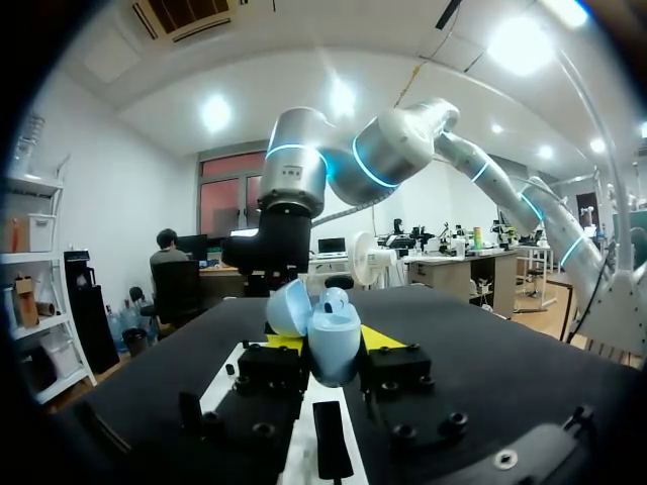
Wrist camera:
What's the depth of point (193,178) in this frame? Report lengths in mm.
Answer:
2749 mm
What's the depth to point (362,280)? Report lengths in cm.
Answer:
121.3 cm
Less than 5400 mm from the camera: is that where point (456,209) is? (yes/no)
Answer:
yes
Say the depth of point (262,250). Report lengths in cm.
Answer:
23.5 cm
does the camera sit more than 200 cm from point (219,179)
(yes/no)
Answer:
yes
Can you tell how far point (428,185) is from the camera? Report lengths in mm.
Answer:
2748 mm
